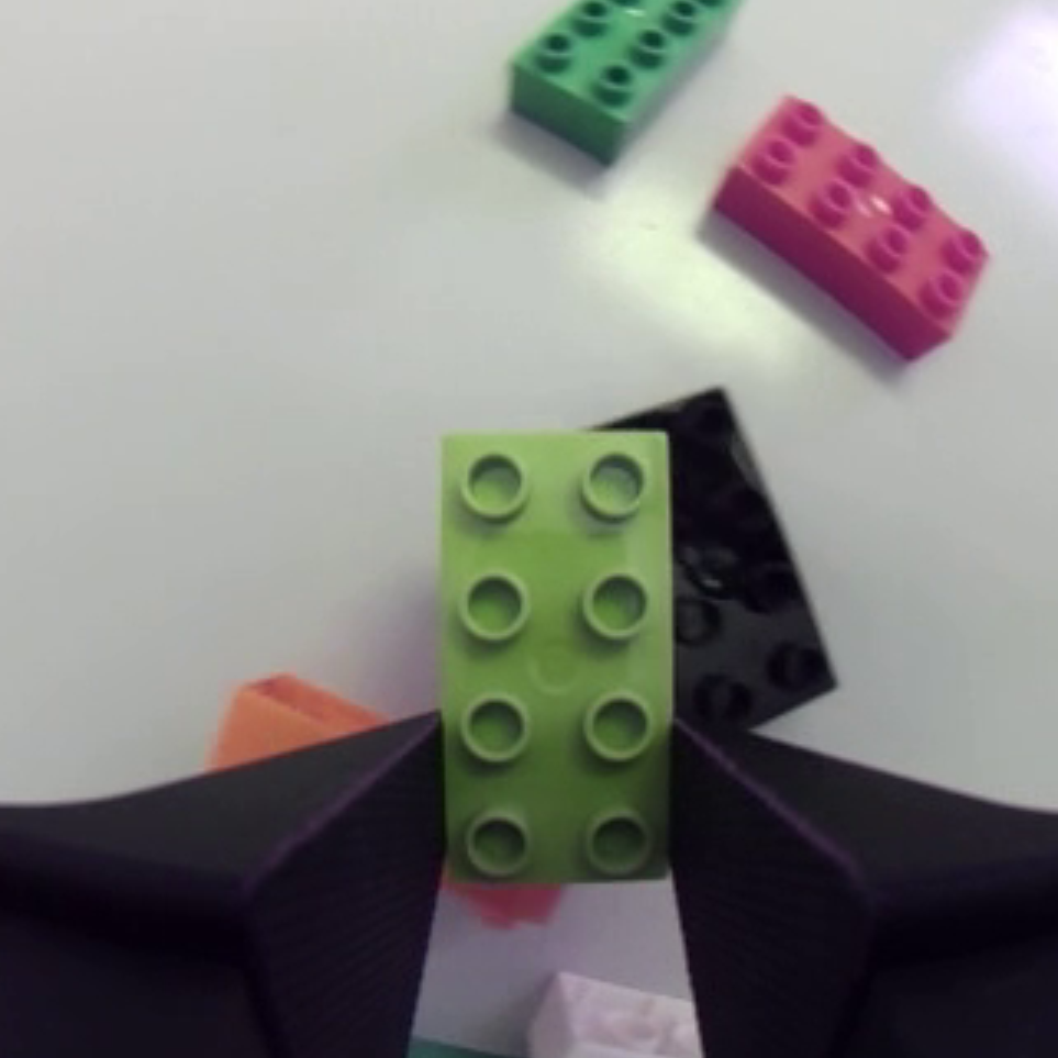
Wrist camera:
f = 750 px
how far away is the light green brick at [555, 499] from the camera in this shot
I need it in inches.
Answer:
4.0in.
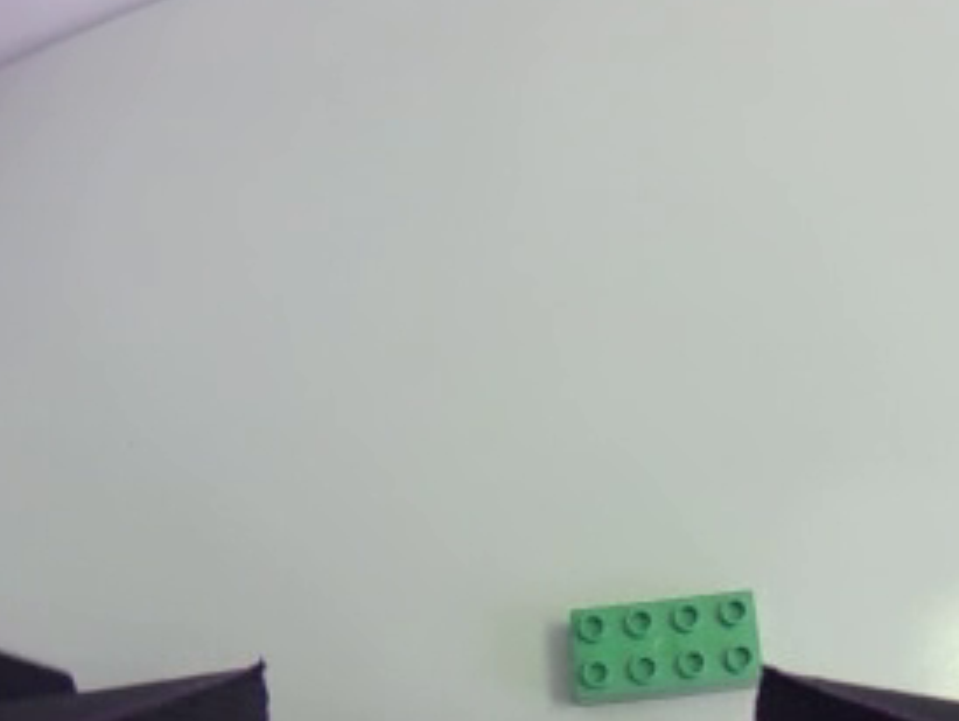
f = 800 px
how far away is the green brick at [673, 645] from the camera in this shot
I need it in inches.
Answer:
10.2in.
